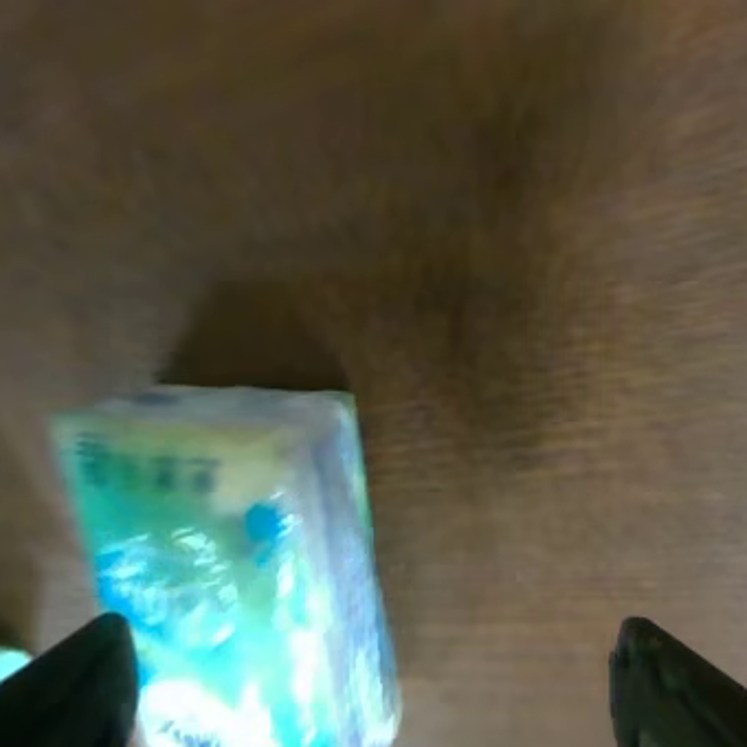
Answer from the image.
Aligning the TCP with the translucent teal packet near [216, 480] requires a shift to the left.
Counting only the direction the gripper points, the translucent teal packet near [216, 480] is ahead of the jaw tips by 2 cm.
